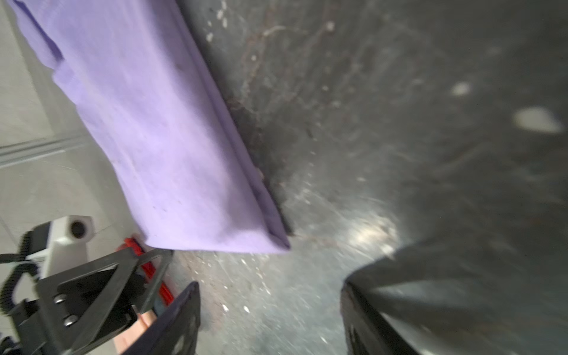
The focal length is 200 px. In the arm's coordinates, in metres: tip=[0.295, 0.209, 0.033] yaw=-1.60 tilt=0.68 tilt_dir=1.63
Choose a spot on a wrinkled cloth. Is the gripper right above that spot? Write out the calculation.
Wrinkled cloth: pixel (119, 51)
Spot straight below the gripper: (294, 259)
Error right in the image ~ -0.098 m
Error up in the image ~ 0.093 m
Image right, in the arm's axes = (cos(yaw), sin(yaw)) = (cos(-1.60), sin(-1.60)) = (-0.029, -1.000)
Image up, in the arm's axes = (-sin(yaw), cos(yaw)) = (1.000, -0.029)
Move = error right * image right + error up * image up = -0.098 * (-0.029, -1.000) + 0.093 * (1.000, -0.029) = (0.096, 0.095) m
New position = tip + move = (0.295, 0.209) + (0.096, 0.095) = (0.391, 0.304) m
Distance to move = sqrt(0.096**2 + 0.095**2) = 0.135 m
Lined up (within 0.02 m)? 0.135 >= 0.02, so no
